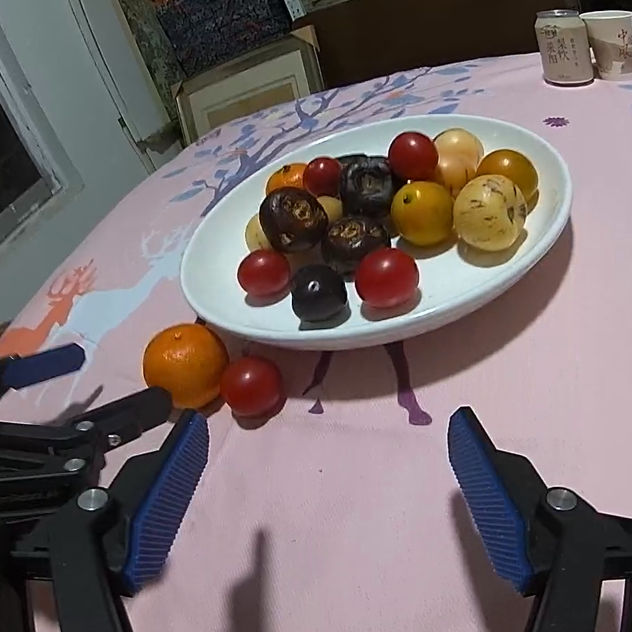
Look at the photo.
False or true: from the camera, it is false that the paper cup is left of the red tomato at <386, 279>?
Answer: true
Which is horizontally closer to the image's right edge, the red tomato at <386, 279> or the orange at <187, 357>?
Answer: the red tomato
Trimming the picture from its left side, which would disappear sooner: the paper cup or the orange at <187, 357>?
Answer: the orange
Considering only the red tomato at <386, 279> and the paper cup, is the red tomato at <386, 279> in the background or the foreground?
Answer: the foreground
